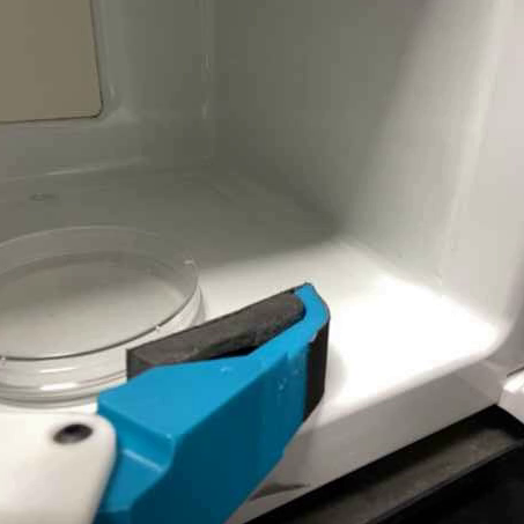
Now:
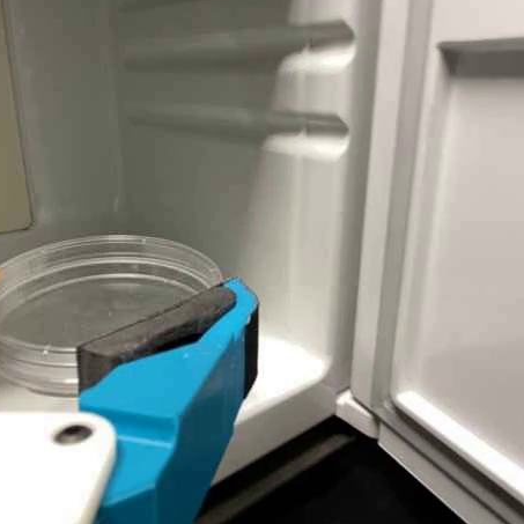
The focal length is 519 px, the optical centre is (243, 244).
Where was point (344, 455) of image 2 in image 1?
[502, 463]
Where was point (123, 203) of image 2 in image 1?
[210, 96]
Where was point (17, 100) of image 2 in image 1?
out of view
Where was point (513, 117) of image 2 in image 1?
out of view
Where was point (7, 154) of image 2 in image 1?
[72, 18]
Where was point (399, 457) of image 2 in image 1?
out of view
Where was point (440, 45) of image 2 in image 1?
out of view
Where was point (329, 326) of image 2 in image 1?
[516, 274]
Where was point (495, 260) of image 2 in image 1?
out of view
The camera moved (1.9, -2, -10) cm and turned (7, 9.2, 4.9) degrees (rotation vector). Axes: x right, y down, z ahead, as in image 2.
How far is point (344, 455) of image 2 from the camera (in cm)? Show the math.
Match in image 1: (502, 463)
Lens distortion: small
Corrected for the turn = (502, 463) rotated by (-7, -9.2, -4.9) degrees = (436, 504)
Disparity in x = 436 - 344 = 92 px
Pixels from centre = 436 - 243 = 193 px
Depth = (focal length * move right - pixels from centre * move ahead) / disparity = (519 * 1.9 - 193 * (-10)) / 92 = (986.1 - (-1930)) / 92 = 2916.1 / 92 = 31.7 cm
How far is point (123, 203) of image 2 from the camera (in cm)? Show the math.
Match in image 1: (210, 96)
Lens distortion: small
Corrected for the turn = (210, 96) rotated by (-7, -9.2, -4.9) degrees = (117, 167)
Disparity in y = 167 - 203 = -36 px
Pixels from centre = 167 - 244 = -77 px
Depth = (focal length * move down - pixels from centre * move ahead) / disparity = (519 * (-2) - (-77) * (-10)) / (-36) = (-1038 - 770) / (-36) = -1808 / (-36) = 50.2 cm
